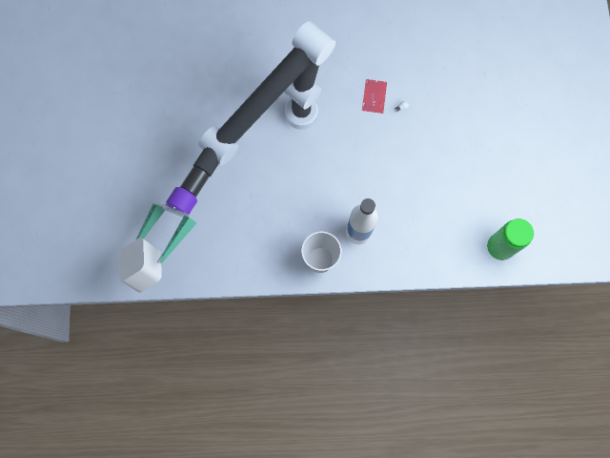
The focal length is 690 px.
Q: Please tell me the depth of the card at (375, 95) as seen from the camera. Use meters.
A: 1.73
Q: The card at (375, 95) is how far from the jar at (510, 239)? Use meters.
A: 0.50
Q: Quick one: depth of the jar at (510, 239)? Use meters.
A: 1.49
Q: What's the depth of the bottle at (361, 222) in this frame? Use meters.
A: 1.48
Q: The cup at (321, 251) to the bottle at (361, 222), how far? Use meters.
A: 0.18
